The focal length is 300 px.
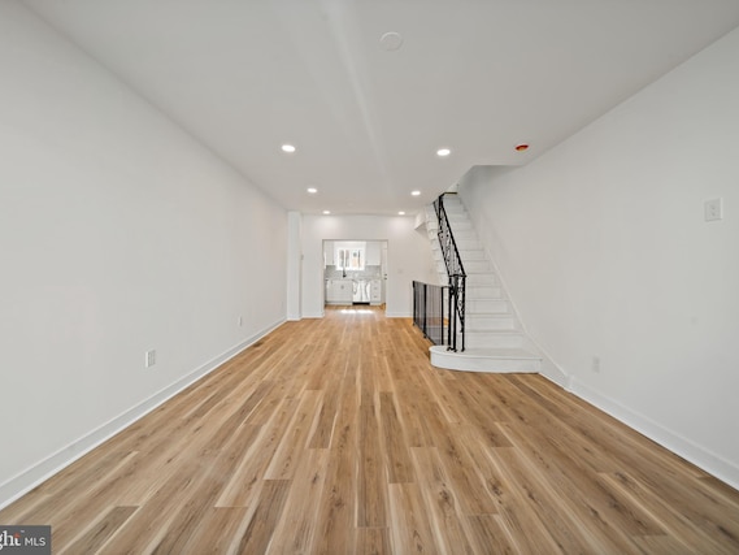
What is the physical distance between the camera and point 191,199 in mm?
3021

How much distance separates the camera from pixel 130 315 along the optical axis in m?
2.28

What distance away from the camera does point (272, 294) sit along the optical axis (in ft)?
18.7

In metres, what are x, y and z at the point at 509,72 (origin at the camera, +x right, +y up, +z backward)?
(0.94, 1.36, -1.94)

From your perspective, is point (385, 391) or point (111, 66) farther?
point (385, 391)

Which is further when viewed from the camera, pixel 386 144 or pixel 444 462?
pixel 386 144

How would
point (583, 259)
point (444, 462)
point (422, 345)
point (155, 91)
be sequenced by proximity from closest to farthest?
point (444, 462) < point (155, 91) < point (583, 259) < point (422, 345)

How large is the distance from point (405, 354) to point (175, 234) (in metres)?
3.09

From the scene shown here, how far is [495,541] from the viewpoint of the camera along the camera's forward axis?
1.24m

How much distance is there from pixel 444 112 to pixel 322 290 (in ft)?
18.6

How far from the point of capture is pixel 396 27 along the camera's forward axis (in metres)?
1.61

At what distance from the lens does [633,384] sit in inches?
86.9

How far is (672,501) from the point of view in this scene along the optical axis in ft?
4.80

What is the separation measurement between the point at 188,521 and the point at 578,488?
1.94 metres

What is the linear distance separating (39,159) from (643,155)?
12.6ft

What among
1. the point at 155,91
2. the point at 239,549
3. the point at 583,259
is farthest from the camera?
the point at 583,259

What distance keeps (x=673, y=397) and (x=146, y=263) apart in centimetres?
395

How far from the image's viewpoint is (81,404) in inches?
74.1

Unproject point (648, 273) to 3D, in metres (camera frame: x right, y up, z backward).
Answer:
(2.04, 0.03, -2.10)

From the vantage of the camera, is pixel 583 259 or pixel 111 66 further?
pixel 583 259

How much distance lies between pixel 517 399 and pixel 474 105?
256cm

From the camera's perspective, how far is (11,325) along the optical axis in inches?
59.5

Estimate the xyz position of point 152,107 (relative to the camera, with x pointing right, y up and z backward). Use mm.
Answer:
(-1765, 1392, -2471)
